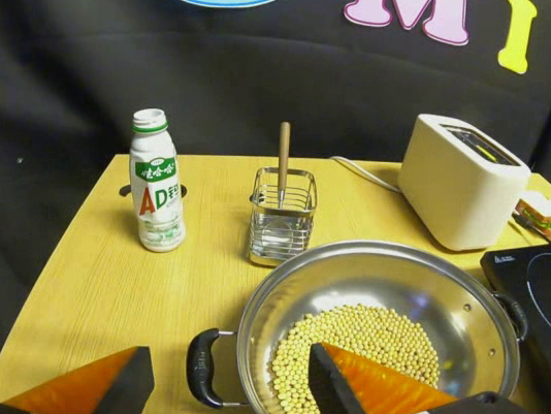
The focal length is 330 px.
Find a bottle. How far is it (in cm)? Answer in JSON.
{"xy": [156, 185], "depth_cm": 35.8}
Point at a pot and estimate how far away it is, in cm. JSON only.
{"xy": [375, 340], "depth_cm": 29.3}
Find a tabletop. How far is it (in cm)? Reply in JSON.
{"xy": [105, 287], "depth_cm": 35.8}
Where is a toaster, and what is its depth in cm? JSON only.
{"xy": [461, 179], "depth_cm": 39.4}
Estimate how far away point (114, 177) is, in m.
0.57
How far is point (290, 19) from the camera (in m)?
0.58
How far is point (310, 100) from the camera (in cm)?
69.8
